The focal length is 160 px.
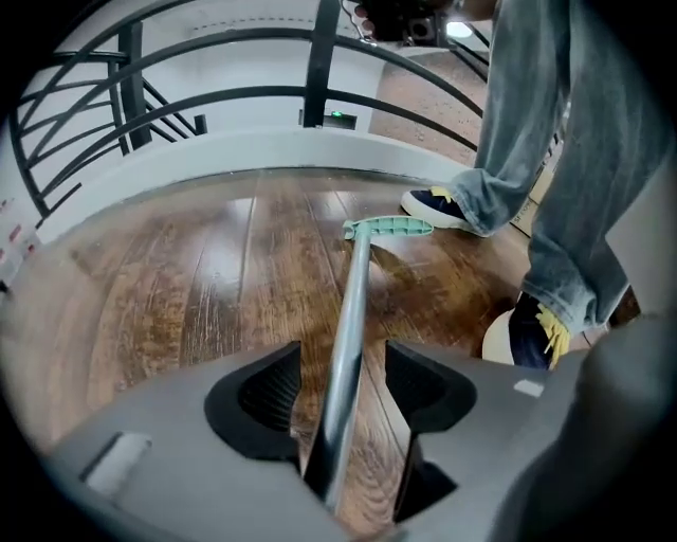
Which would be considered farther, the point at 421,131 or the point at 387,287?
the point at 421,131

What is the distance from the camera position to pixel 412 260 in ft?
0.729

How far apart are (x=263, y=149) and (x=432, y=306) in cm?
53.6

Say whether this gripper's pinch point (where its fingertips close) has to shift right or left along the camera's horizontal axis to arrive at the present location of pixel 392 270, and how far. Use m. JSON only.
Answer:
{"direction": "right", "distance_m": 0.061}

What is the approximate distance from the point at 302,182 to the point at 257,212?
0.526ft

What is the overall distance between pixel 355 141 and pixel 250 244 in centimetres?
45.9

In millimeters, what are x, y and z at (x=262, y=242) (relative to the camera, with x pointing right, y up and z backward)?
(-104, 34, -203)

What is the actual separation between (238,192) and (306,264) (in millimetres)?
260

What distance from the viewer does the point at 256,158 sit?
0.373 metres

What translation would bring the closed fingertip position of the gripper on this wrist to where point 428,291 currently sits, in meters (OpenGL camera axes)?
(0.105, 0.023, -0.078)

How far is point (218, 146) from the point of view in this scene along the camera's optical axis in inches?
12.29

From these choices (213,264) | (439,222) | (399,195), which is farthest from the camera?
(399,195)

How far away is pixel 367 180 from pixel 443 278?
14.13 inches

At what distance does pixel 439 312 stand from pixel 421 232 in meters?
0.126

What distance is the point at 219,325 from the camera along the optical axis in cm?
12.4

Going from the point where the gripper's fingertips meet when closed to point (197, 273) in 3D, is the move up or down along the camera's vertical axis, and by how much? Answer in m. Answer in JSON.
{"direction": "up", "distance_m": 0.046}

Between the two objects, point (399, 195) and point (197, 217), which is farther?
point (399, 195)

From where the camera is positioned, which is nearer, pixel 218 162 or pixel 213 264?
pixel 213 264

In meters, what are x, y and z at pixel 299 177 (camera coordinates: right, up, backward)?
(-0.104, 0.235, -0.377)

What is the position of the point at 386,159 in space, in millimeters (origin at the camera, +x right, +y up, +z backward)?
(161, 376, -480)

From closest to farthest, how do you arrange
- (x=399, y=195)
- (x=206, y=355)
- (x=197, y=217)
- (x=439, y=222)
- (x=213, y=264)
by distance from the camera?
1. (x=206, y=355)
2. (x=213, y=264)
3. (x=197, y=217)
4. (x=439, y=222)
5. (x=399, y=195)

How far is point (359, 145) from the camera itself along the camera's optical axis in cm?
43.2

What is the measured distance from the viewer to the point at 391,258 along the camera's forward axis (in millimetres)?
219

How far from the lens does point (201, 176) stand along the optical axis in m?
0.339

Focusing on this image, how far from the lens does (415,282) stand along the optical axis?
195 mm

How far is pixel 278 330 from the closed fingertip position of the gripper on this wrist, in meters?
0.067

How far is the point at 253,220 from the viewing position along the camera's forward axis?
0.232 meters
